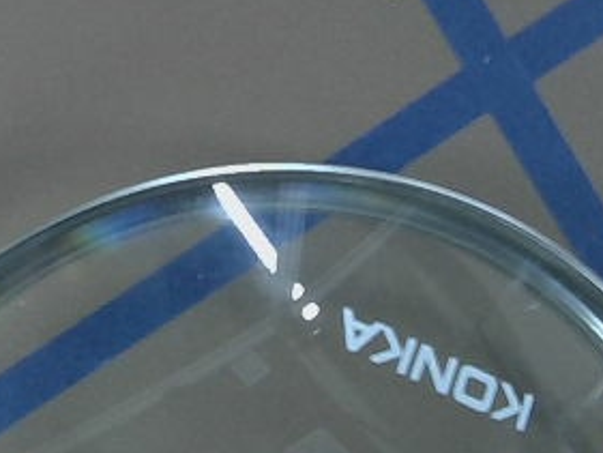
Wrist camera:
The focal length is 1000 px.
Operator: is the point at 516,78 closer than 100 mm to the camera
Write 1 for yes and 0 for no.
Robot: 0
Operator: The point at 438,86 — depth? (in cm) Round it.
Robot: It's roughly 20 cm from the lens.
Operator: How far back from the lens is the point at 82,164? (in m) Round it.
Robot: I'd say 0.19 m.
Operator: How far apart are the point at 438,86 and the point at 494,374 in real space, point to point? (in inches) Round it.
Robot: It's about 2 in.
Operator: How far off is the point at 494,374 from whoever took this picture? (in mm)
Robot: It's about 199 mm away.
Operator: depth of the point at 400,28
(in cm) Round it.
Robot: About 19 cm from the camera.
